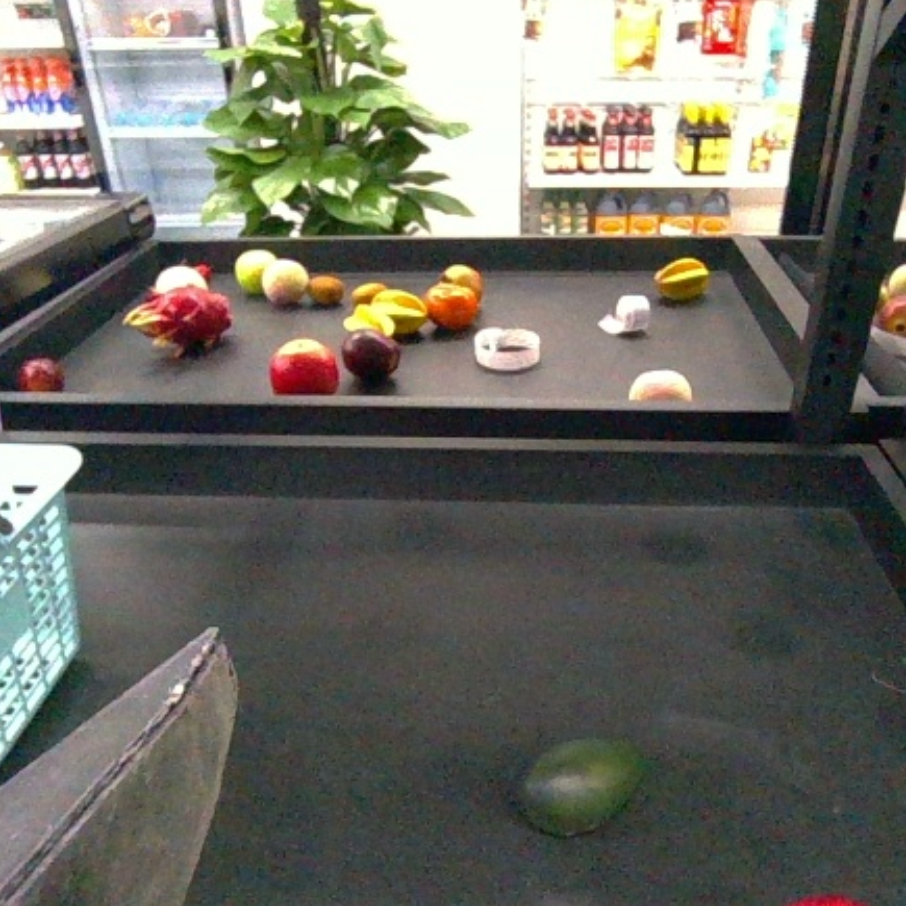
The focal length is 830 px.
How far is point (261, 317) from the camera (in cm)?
141.8
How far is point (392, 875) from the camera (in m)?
0.54
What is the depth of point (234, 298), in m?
1.50
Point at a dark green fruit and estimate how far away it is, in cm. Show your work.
Location: (584, 777)
Opposite edges: (529, 822), (630, 746)
Size in pixels = √((630 - 529)² + (822 - 746)²) = 126 px
True size ≈ 8.8 cm
Distance from the camera = focal length × true size / size in pixels = 830 × 8.8 / 126 = 58.0 cm
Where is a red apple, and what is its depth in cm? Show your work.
Location: (303, 369)
Opposite edges: (269, 366), (336, 366)
Size in pixels = 336 - 269 = 67 px
True size ≈ 8.8 cm
Distance from the camera = focal length × true size / size in pixels = 830 × 8.8 / 67 = 109.0 cm
